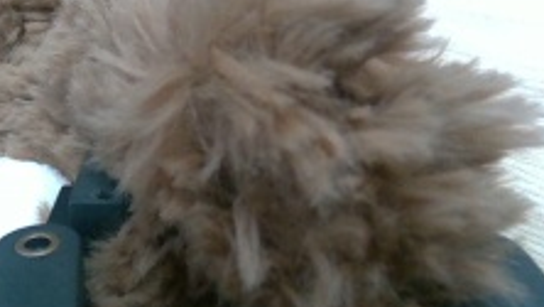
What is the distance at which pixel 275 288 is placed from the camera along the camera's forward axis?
68 mm

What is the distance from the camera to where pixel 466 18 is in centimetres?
31.4

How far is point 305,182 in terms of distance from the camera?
66 millimetres

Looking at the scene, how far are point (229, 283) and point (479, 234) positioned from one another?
31mm

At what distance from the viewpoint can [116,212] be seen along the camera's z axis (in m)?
0.074

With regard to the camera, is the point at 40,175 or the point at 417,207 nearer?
the point at 417,207

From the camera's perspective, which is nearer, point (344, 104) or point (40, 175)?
point (344, 104)

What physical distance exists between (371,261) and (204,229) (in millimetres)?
21

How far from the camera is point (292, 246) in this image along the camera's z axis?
0.223 feet

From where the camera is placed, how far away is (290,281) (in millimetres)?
68

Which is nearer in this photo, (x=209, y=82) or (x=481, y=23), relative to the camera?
(x=209, y=82)

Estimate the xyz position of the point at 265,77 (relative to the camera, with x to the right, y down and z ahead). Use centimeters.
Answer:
(-0.1, -1.0, 7.1)

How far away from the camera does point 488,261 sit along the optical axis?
0.070 m

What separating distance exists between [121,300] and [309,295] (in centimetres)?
2.5

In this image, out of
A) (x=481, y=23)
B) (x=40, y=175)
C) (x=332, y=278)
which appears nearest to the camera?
(x=332, y=278)

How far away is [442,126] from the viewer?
7.3 cm

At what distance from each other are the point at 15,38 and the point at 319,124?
0.341 ft

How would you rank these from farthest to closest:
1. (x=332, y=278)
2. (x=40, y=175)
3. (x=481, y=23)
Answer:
1. (x=481, y=23)
2. (x=40, y=175)
3. (x=332, y=278)

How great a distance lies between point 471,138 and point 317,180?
2.2 cm

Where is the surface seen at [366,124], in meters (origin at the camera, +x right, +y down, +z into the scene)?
(0.012, -0.004, 0.070)

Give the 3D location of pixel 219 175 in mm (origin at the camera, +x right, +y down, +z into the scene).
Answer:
(-7, 3, 69)

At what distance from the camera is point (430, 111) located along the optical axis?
73mm
